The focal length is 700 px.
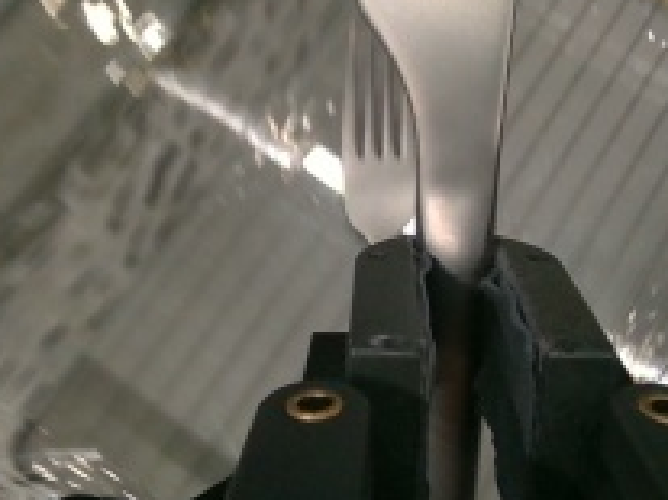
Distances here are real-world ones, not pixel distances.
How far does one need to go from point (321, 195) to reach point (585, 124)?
3.52 inches

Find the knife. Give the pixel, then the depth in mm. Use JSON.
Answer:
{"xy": [440, 33], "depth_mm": 87}

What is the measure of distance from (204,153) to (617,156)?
13.1 cm

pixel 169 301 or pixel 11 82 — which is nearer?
pixel 11 82

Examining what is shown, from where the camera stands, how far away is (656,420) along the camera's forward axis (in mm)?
67

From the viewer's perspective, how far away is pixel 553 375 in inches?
2.87

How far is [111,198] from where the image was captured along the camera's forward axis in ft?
0.656

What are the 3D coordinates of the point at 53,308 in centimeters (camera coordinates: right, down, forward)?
(-7.4, 1.5, 18.9)

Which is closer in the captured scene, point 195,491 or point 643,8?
point 195,491

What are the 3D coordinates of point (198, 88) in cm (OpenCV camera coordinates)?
(-4.1, -5.0, 21.9)

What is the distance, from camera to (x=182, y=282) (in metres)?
0.215

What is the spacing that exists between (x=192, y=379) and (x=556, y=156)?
13.3 centimetres

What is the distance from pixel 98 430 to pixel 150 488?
23 millimetres

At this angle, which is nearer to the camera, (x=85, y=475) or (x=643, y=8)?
(x=85, y=475)

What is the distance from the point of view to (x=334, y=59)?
229 millimetres

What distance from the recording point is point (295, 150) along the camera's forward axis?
0.223 metres

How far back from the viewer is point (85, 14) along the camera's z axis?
0.578ft

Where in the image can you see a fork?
[375, 153]

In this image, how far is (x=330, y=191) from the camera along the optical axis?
0.721 ft
